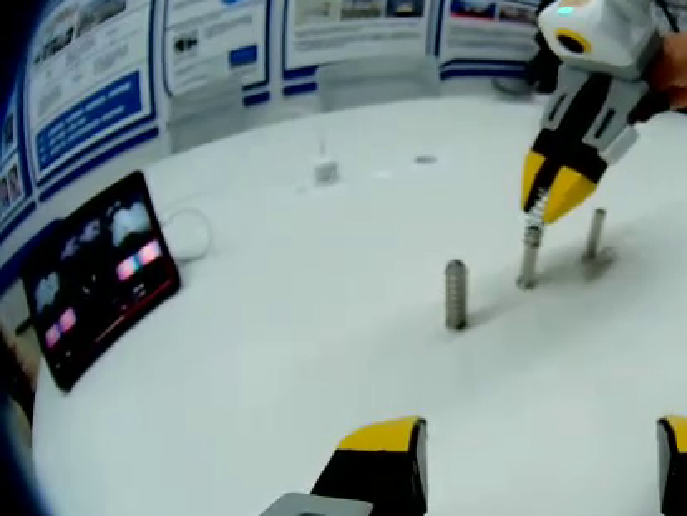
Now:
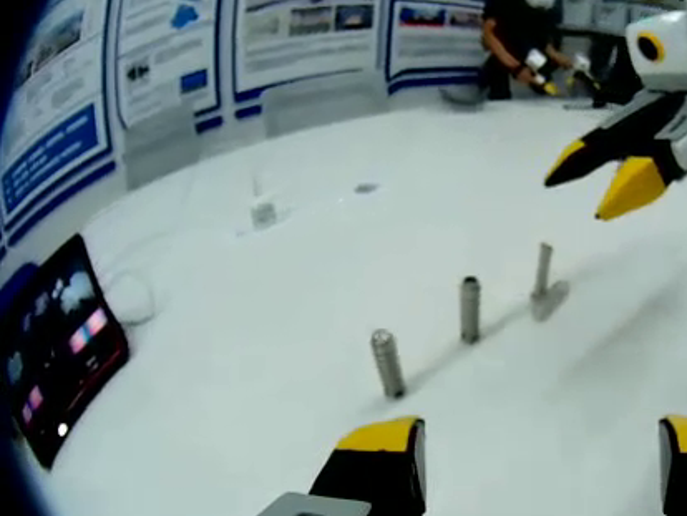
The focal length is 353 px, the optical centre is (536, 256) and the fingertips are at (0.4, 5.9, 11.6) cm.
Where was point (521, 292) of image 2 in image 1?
[573, 252]
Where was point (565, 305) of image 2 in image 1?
[612, 267]
